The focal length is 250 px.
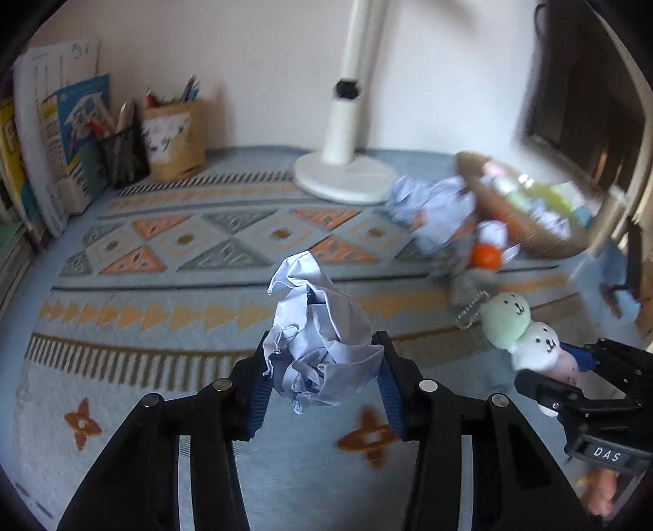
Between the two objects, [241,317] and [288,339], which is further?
[241,317]

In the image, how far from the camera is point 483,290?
19.6 centimetres

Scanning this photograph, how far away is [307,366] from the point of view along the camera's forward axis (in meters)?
0.081

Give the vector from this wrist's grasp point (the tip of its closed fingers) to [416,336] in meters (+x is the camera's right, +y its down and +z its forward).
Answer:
(0.071, 0.014, 0.048)

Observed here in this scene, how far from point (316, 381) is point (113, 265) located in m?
0.245

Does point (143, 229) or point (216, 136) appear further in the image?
point (216, 136)

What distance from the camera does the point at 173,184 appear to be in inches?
12.16

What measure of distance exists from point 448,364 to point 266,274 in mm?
163

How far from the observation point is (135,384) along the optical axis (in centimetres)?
12.2

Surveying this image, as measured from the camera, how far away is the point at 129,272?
0.188 meters

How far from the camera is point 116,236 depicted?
221mm

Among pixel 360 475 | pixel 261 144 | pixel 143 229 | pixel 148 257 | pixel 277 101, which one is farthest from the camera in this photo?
pixel 261 144

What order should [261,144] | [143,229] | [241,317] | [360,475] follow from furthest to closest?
[261,144] → [143,229] → [241,317] → [360,475]

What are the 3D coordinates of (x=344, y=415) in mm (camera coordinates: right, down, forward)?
(12, 86, 134)

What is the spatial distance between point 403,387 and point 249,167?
37.3cm

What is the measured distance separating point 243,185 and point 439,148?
38.8 centimetres

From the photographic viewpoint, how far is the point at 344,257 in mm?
233

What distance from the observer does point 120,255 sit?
0.200m

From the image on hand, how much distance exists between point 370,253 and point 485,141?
448 millimetres

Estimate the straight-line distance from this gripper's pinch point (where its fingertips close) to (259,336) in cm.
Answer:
5.7

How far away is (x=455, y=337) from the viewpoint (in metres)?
0.180

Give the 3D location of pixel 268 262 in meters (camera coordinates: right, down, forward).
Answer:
(-0.049, -0.009, 0.218)

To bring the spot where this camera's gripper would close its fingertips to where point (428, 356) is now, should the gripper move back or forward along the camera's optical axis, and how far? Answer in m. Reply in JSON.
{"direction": "forward", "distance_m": 0.036}

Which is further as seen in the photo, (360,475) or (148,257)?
(148,257)

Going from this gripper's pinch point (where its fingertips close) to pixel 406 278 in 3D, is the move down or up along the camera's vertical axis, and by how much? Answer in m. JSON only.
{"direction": "up", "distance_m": 0.030}

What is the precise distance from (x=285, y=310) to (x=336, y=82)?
40.1cm

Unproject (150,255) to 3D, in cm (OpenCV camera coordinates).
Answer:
(-17.2, -1.7, 20.6)
